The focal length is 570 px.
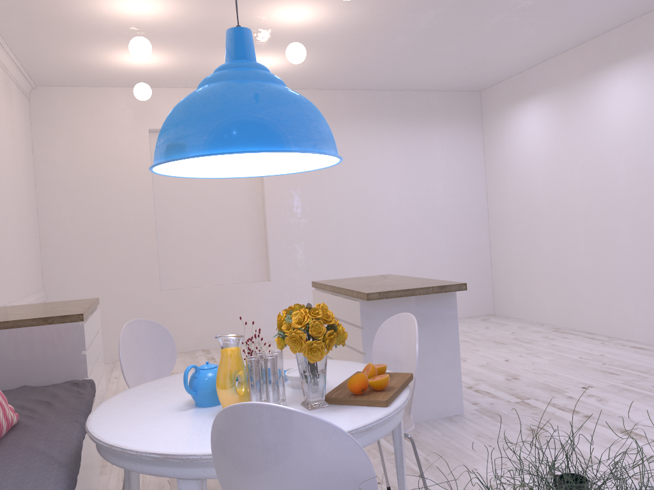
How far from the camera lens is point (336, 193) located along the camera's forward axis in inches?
268

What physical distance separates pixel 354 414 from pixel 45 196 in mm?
5191

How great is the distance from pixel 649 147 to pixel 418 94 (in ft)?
9.58

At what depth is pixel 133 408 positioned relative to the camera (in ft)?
6.55

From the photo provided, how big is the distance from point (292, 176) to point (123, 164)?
6.15 feet

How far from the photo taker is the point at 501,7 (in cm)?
458

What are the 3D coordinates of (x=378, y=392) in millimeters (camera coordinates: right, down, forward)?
(173, 495, 1906)

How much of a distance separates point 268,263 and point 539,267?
3136mm

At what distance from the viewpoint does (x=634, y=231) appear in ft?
17.1

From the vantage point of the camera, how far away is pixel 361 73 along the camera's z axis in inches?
245

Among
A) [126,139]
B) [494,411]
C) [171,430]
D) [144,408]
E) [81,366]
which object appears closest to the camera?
[171,430]

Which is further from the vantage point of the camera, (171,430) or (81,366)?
(81,366)

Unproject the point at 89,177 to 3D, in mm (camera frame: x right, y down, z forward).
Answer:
(-2519, -720, 5996)

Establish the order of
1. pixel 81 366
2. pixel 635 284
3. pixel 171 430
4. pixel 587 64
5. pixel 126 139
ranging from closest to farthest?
1. pixel 171 430
2. pixel 81 366
3. pixel 635 284
4. pixel 587 64
5. pixel 126 139

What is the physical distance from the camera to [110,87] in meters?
6.06

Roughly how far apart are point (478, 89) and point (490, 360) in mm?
3877

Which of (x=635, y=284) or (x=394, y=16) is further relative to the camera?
(x=635, y=284)

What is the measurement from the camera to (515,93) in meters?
6.73

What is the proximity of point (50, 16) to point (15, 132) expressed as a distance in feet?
4.53

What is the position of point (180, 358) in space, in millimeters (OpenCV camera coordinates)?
(-1542, 1193, 5959)

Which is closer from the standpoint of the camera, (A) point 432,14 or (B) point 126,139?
(A) point 432,14

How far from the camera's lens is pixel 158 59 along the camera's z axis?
5.27 metres

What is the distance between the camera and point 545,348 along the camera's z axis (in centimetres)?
528
